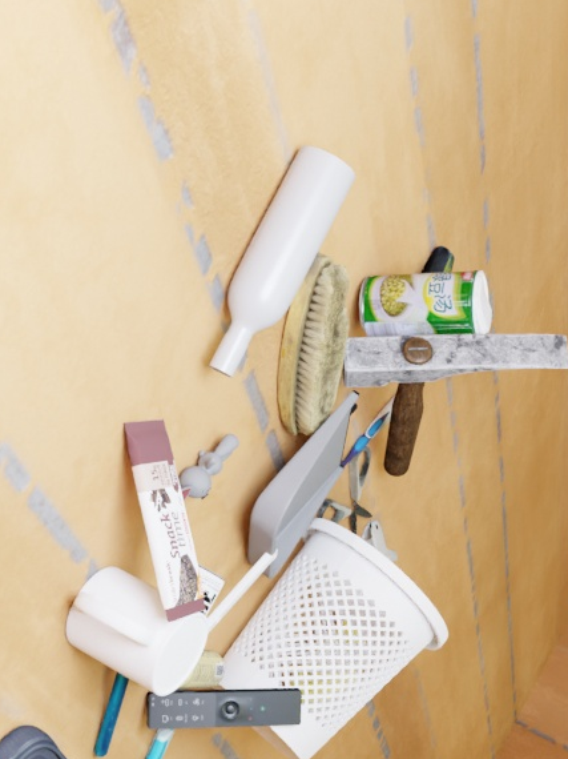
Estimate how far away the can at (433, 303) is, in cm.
121.6
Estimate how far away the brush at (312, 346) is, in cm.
114.0
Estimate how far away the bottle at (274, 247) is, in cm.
100.0
